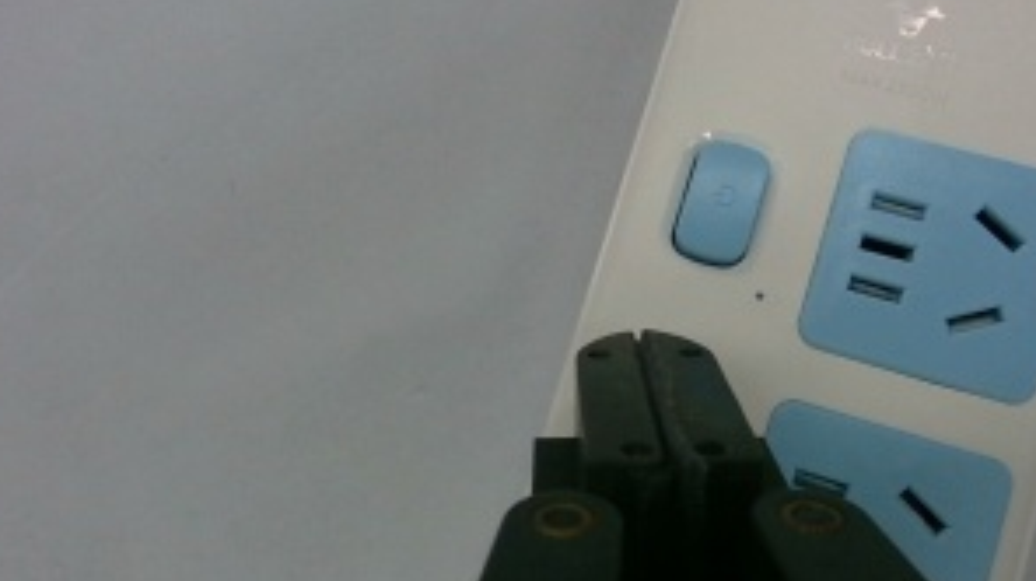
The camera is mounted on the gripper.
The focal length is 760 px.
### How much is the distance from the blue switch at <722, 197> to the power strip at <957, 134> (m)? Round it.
0.04m

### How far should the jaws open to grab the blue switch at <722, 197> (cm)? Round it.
1cm

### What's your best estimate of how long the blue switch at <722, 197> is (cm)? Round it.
2cm

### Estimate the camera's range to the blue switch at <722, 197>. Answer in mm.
114mm

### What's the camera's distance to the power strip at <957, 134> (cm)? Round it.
11cm

